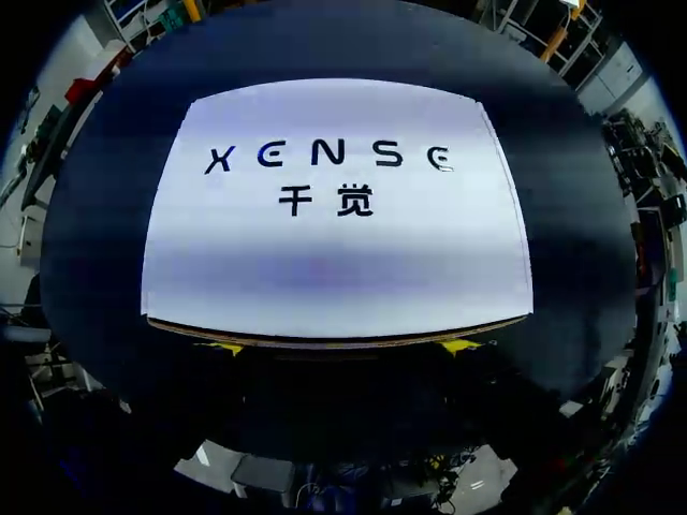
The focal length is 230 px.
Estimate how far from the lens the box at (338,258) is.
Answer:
The box at (338,258) sits about 3.1 inches away.
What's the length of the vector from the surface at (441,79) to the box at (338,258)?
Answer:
~8.5 inches
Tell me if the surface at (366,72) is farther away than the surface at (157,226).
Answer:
Yep.
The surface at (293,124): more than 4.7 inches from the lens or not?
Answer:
Nope.
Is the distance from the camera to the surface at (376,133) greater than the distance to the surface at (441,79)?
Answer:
Nope.
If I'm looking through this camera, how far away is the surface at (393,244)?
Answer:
About 3.2 inches.
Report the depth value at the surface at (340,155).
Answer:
Approximately 3.5 inches.
